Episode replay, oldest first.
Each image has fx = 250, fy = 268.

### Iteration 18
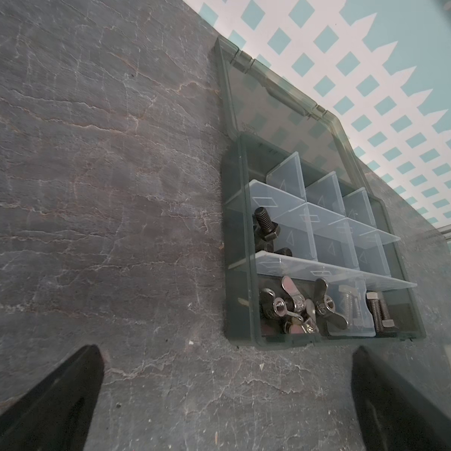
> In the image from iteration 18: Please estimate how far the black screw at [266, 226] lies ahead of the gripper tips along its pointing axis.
7.1 inches

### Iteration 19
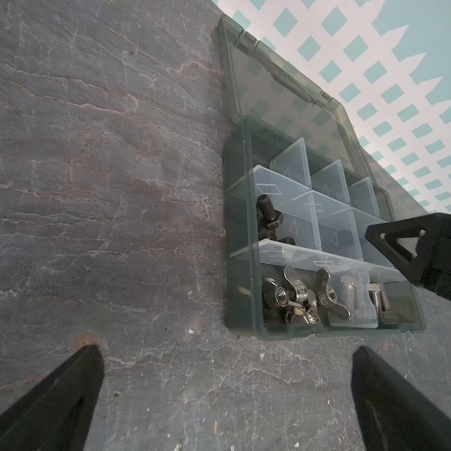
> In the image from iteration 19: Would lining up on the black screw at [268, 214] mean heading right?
yes
